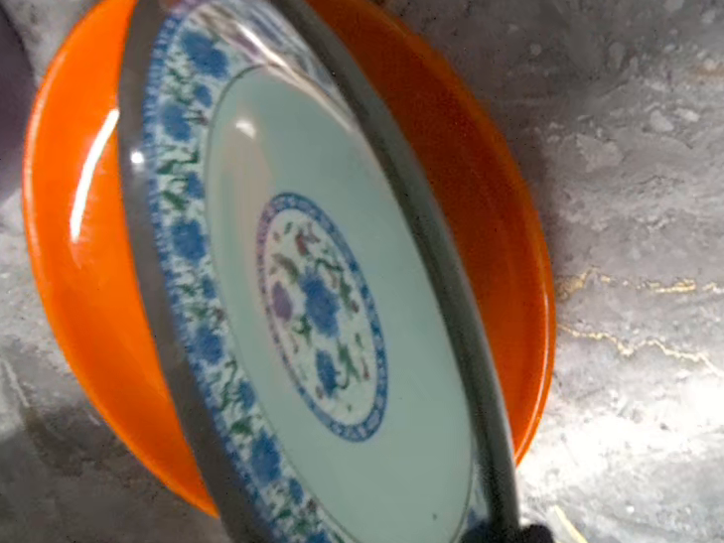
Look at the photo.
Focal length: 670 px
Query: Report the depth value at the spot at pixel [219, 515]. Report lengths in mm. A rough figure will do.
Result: Depth: 185 mm.
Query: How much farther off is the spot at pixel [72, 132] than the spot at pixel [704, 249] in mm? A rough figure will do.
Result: 54 mm farther.
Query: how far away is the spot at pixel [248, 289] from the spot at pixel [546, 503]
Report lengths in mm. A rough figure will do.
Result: Somewhere around 97 mm.
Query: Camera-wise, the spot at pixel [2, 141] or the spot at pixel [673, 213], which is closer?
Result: Should be the spot at pixel [673, 213].
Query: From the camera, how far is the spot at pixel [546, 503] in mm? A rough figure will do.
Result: Around 186 mm.
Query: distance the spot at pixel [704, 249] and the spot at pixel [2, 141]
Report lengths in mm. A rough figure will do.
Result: I get 194 mm.
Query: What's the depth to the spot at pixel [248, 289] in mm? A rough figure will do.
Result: 165 mm.
